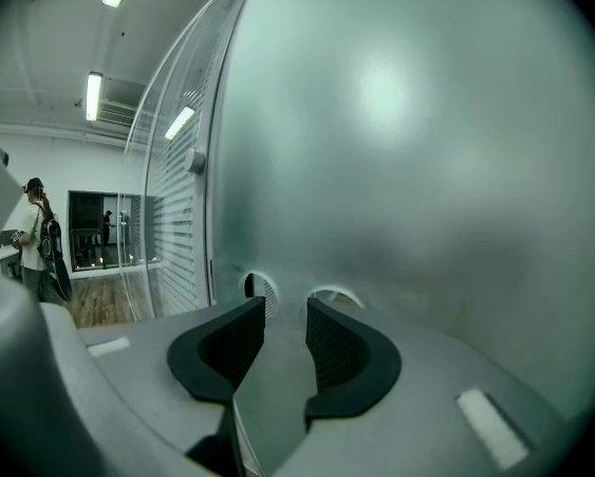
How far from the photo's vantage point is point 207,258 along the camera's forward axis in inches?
7.96

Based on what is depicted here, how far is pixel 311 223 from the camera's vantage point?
0.121m

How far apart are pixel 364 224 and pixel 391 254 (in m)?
0.026

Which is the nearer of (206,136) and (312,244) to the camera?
(312,244)

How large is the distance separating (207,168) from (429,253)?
24.5 centimetres

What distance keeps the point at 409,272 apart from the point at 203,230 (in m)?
0.225

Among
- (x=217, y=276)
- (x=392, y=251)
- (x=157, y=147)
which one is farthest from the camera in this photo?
(x=157, y=147)

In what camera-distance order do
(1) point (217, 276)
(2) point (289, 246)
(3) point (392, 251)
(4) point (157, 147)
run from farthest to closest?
1. (4) point (157, 147)
2. (1) point (217, 276)
3. (2) point (289, 246)
4. (3) point (392, 251)

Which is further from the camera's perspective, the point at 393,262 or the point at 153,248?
the point at 153,248

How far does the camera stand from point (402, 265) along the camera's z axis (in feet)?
0.302

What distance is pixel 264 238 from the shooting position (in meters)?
0.146

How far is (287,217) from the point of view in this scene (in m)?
0.131

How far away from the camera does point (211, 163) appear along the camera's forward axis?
0.580ft

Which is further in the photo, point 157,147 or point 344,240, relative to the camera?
point 157,147

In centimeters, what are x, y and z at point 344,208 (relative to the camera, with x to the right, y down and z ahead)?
(3.2, -2.0, 10.6)

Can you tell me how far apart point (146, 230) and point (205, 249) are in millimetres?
407

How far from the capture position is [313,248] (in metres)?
0.122

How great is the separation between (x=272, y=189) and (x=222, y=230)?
0.281 ft

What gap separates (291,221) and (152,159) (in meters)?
0.556

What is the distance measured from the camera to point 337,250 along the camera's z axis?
113 mm

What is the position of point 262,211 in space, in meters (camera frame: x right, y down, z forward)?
(-0.032, -0.025, 0.144)

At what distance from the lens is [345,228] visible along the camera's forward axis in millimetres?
108

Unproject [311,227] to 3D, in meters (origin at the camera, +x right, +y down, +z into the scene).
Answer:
(0.011, -0.008, 0.121)
